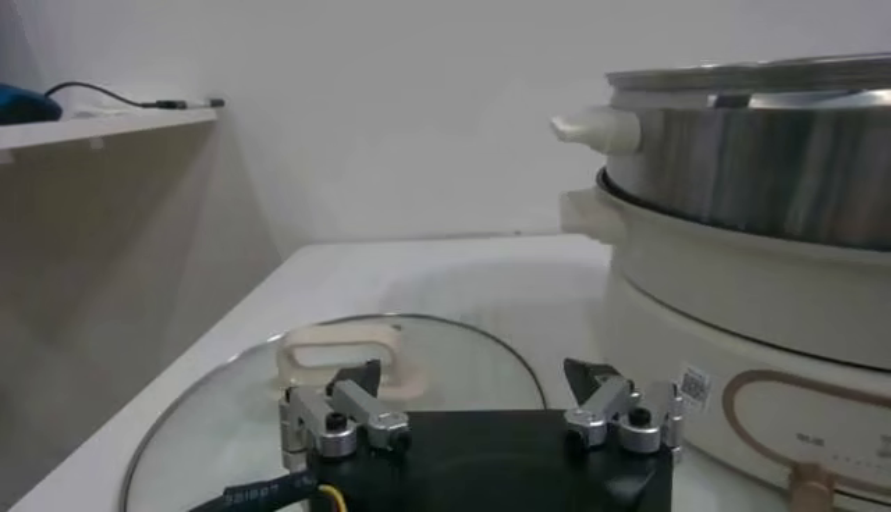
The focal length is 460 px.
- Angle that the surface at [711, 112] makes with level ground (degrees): 86
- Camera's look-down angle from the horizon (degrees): 21
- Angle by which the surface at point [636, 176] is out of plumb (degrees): 3
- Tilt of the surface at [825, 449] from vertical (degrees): 5
